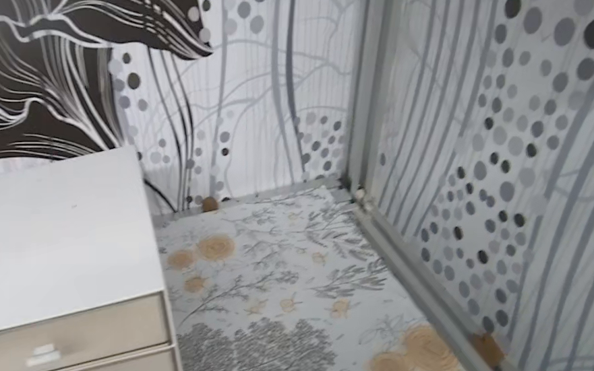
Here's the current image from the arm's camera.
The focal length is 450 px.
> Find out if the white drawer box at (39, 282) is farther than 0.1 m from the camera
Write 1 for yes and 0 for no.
1
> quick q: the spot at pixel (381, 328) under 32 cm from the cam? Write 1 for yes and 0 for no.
0
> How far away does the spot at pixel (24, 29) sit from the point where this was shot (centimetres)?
Somewhere near 40.8 cm.
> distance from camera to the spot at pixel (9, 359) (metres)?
The camera is 0.229 m from the spot at pixel (9, 359).
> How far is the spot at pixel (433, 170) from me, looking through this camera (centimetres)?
Its depth is about 51.6 cm.
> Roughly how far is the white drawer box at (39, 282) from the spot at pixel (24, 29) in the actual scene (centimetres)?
~28.2 cm
